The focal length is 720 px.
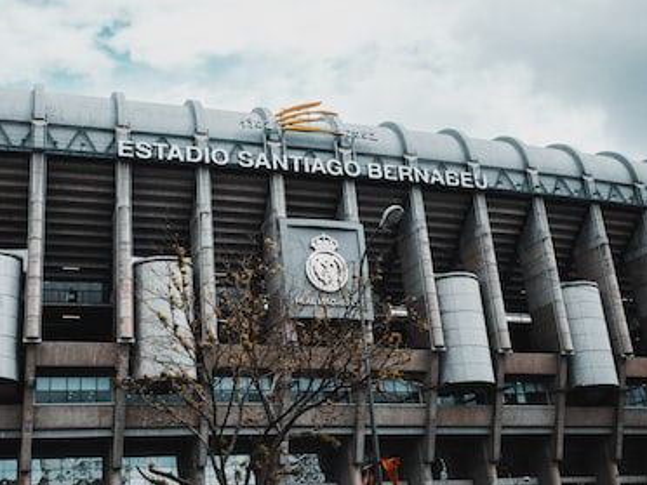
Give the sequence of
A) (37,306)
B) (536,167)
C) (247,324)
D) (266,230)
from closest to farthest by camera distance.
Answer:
(247,324)
(37,306)
(266,230)
(536,167)

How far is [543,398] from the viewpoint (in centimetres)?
5087

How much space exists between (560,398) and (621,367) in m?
5.18

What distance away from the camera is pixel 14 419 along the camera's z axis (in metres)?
37.7

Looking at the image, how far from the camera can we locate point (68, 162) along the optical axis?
4272cm

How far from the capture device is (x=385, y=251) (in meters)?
52.1

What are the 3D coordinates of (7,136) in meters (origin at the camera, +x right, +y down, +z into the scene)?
(-18.59, -6.29, 41.03)

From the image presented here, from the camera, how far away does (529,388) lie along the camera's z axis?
169ft

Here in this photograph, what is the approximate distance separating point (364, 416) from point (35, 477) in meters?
20.0

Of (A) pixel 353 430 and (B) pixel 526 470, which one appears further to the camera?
(B) pixel 526 470

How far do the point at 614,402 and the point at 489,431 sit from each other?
9877 mm

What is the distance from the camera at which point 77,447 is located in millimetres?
41913

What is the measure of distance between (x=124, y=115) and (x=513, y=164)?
27606mm

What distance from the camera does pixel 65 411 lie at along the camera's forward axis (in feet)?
127

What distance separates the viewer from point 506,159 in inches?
2119

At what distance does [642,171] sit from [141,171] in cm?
3873

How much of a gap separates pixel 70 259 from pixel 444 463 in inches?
1132

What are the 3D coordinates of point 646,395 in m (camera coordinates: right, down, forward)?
(22.80, 10.97, 54.56)

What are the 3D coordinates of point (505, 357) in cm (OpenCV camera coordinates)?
(1150, 738, 4793)

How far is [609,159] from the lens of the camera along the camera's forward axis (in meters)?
58.7

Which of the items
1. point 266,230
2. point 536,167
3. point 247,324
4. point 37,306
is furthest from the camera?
point 536,167

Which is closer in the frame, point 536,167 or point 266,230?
point 266,230

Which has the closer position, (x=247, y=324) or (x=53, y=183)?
(x=247, y=324)
